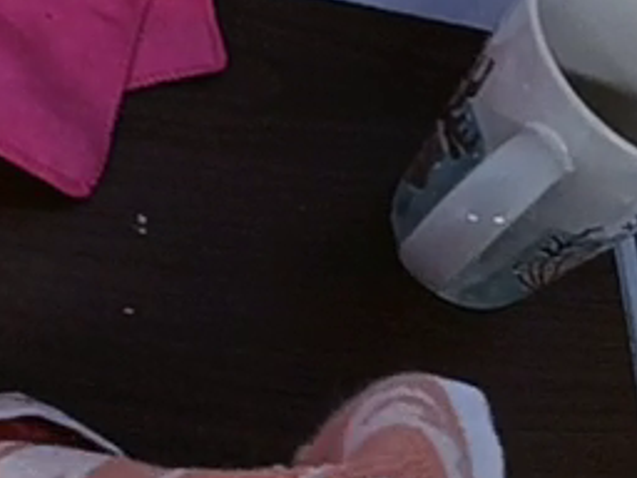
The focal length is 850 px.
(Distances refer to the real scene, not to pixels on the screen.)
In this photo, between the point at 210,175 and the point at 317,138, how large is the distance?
0.052m

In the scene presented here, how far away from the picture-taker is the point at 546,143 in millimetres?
233

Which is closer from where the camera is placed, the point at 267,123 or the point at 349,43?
the point at 267,123

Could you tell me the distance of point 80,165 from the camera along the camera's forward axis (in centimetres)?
31.1

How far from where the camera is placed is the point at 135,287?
1.019 feet

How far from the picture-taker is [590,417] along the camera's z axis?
34.5 cm

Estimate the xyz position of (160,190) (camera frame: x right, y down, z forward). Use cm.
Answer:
(-6.2, -1.8, 32.9)

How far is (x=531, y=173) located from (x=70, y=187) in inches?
6.77

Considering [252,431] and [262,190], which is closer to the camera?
[252,431]

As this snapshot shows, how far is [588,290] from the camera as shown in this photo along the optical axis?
37.2 centimetres

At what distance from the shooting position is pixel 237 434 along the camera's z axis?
11.79 inches

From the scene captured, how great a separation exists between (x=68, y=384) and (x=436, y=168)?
0.154 m

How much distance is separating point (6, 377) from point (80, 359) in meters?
0.028

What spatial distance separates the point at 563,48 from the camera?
0.290 metres

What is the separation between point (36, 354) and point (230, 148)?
0.118m

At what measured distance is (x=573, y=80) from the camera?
0.303 m

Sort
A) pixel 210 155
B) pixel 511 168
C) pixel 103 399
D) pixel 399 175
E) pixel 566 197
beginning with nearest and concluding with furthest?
pixel 511 168
pixel 566 197
pixel 103 399
pixel 210 155
pixel 399 175

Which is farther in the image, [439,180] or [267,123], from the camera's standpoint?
[267,123]

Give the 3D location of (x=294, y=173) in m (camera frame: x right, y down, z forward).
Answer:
(-0.010, -0.027, 0.352)

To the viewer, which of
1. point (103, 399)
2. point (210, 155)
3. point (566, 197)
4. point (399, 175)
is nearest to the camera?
point (566, 197)

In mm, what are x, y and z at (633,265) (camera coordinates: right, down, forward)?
(155, 15, 398)

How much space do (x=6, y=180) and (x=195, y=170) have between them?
0.076 metres

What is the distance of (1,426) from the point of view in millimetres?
242
